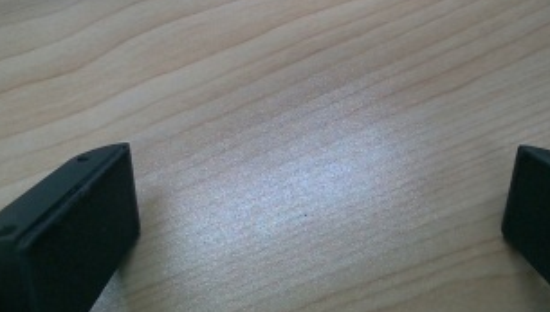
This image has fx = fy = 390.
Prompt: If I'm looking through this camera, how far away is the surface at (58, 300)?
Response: 2.5 inches

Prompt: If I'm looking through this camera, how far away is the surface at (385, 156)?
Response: 4.2 inches

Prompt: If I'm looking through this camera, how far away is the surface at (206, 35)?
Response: 5.0 inches

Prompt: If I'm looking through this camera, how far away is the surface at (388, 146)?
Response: 4.3 inches

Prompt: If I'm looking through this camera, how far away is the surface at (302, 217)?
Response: 4.0 inches

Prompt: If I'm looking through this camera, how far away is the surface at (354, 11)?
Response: 5.1 inches

